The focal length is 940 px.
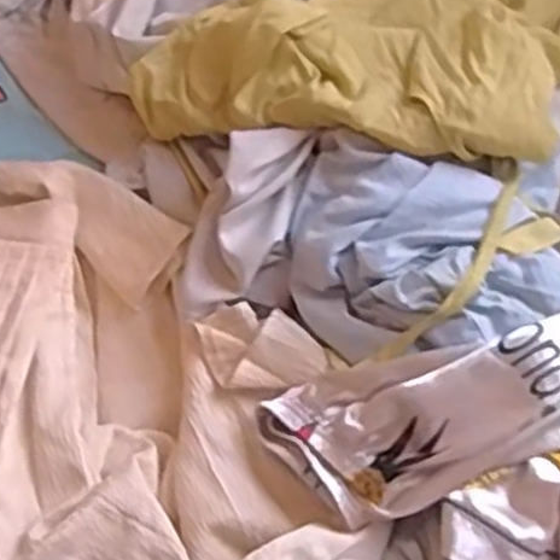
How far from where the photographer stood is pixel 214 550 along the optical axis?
0.709 metres

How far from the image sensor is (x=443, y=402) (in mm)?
702

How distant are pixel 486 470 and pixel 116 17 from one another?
0.513 m

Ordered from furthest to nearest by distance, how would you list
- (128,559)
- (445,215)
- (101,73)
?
(101,73) > (445,215) > (128,559)

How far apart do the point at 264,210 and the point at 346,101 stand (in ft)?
0.376

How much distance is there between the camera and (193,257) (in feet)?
2.633

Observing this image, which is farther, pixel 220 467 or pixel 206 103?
pixel 206 103

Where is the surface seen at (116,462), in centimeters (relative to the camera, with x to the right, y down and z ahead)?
(-12.9, 14.4, 74.1)

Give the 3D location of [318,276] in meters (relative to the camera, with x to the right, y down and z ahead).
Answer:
(0.031, -0.003, 0.776)

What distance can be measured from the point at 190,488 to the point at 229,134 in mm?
302

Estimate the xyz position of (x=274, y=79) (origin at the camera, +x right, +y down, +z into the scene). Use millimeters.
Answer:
(-5, -174, 807)

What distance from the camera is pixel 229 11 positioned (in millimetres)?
834

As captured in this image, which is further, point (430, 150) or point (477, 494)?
point (430, 150)

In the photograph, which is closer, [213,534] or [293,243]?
[213,534]

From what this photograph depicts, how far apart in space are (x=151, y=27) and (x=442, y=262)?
0.361 metres

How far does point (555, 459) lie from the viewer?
2.288ft

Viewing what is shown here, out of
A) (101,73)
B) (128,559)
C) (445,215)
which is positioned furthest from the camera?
(101,73)

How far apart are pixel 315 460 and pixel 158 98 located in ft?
1.127

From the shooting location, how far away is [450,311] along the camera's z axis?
71.8 cm

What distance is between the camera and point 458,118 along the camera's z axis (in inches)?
30.14

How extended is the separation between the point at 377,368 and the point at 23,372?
27.9 centimetres

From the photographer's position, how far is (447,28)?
837mm

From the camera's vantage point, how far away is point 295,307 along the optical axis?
2.615ft
